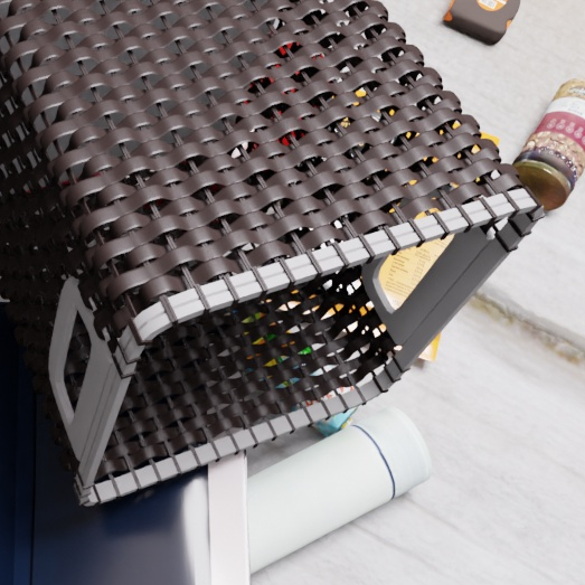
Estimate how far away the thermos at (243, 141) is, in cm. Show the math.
Opposite edges: (235, 4), (235, 250)
True span across the view: about 20.2 cm
Span in the image = 250 - 4 = 246 px
Focal length: about 1030 px
Depth = focal length * true span / span in the image = 1030 * 20.2 / 246 = 84.6 cm
